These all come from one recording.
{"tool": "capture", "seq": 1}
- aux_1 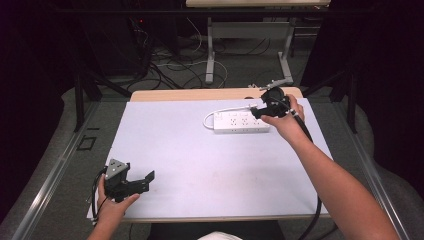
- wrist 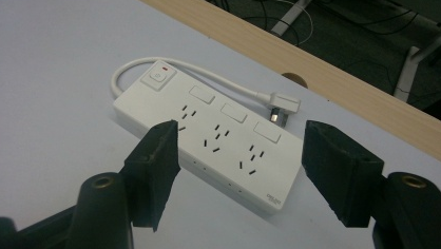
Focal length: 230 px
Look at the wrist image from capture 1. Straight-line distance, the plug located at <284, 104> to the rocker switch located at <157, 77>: 155 mm.
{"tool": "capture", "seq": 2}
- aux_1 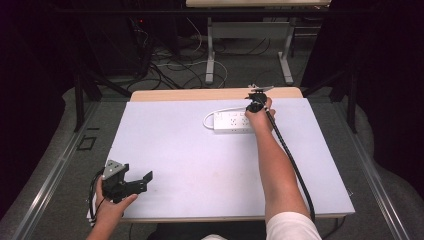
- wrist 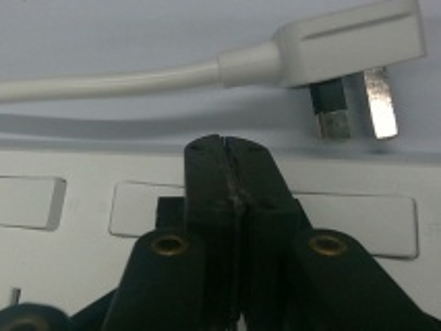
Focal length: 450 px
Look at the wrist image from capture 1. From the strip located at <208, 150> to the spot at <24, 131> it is 208 mm.
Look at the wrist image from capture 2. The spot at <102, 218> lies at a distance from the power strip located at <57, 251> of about 15 mm.
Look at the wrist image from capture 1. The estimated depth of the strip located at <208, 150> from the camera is 242 mm.
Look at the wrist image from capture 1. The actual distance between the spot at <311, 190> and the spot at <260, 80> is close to 159 mm.
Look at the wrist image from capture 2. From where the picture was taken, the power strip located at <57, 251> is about 115 mm away.
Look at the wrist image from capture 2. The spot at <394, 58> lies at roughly 113 mm from the camera.
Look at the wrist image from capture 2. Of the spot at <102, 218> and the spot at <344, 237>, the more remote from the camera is the spot at <102, 218>.
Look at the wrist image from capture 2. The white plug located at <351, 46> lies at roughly 112 mm from the camera.
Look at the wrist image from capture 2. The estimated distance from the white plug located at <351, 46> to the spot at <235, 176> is 49 mm.
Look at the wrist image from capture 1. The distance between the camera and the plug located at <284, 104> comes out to 270 mm.
